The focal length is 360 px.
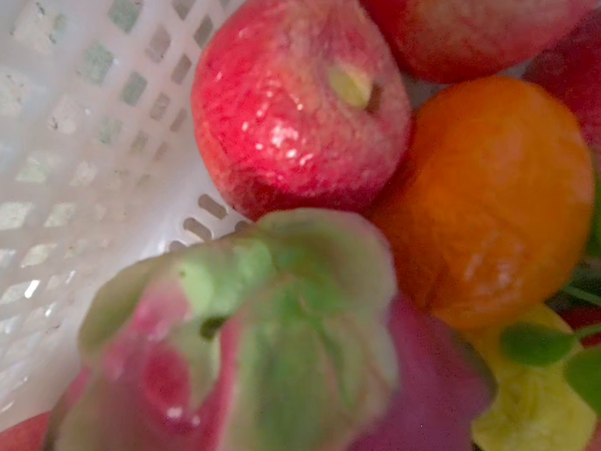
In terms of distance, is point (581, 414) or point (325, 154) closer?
point (325, 154)

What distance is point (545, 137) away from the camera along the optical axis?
3.32 inches

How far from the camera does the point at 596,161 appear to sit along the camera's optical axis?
0.345ft

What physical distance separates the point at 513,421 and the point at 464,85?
0.083 meters

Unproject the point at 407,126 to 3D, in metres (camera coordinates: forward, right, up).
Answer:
(0.088, 0.024, 0.021)

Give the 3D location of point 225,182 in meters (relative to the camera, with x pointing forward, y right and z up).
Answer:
(0.082, -0.017, 0.009)

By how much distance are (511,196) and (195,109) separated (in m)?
0.070

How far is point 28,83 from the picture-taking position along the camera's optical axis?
0.161 ft

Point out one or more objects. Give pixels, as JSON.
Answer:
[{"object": "dragon fruit", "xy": [296, 398]}]

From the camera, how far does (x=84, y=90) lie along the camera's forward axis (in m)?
0.060

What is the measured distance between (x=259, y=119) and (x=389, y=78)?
32 millimetres

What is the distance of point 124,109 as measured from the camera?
74mm

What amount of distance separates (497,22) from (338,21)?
0.110 feet

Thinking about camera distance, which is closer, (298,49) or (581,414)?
(298,49)

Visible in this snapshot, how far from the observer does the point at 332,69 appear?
0.075m

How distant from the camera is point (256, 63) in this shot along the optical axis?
0.071 m

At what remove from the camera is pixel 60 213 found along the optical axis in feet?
0.246
